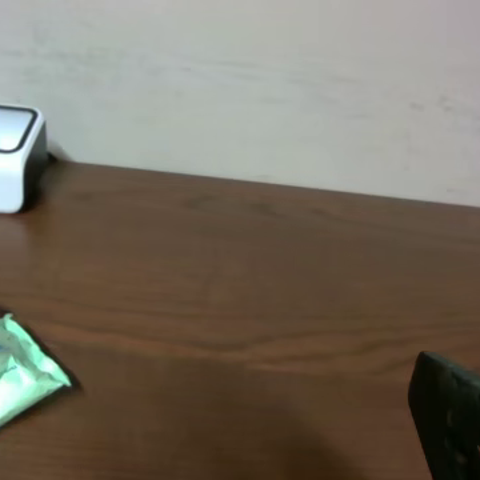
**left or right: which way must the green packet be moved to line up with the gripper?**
right

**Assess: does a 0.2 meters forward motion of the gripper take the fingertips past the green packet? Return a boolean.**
true

